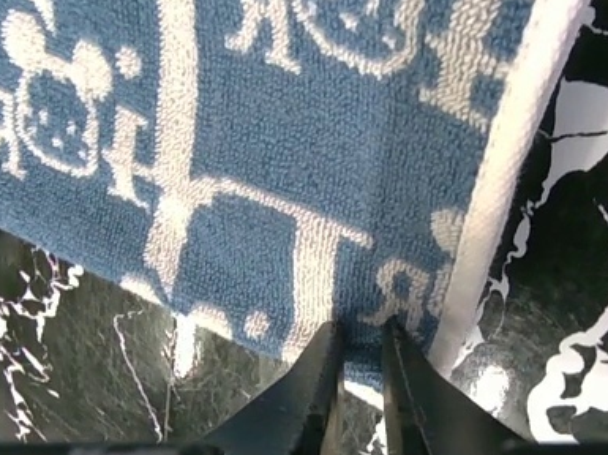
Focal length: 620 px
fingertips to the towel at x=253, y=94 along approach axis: 2.7 cm.
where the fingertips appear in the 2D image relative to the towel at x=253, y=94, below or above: Below.
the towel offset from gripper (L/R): 2.2 cm left.
